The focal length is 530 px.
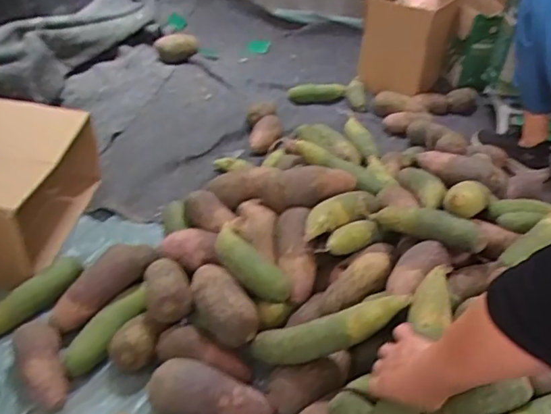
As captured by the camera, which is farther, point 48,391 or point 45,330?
point 45,330

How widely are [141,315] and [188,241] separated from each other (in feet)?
0.488

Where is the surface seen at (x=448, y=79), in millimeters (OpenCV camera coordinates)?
(653, -483, 1964)

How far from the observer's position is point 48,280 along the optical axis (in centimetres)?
89.0

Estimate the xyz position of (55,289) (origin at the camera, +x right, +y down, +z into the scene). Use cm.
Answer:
(-36.1, 13.6, 89.3)

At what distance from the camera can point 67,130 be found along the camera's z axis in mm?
1053

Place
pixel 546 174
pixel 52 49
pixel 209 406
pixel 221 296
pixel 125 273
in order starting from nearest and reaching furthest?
pixel 209 406 → pixel 221 296 → pixel 125 273 → pixel 546 174 → pixel 52 49

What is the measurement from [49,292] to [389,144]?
1.040 m

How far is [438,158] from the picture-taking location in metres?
1.141

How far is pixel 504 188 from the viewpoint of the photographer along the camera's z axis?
1152mm

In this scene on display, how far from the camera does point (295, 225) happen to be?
36.16 inches

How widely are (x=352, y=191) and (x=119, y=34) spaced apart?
55.26 inches

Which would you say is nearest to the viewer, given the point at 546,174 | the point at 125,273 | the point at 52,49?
the point at 125,273

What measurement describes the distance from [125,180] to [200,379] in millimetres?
830

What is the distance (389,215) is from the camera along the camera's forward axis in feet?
2.877

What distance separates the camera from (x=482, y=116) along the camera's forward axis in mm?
1727

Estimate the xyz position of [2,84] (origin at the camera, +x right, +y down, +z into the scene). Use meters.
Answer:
(-0.653, -0.292, 1.338)

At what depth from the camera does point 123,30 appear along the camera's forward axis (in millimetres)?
1991

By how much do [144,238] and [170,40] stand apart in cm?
100.8

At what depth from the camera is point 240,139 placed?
57.46 inches

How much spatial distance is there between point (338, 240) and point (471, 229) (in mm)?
216

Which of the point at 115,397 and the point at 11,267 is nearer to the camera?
the point at 115,397
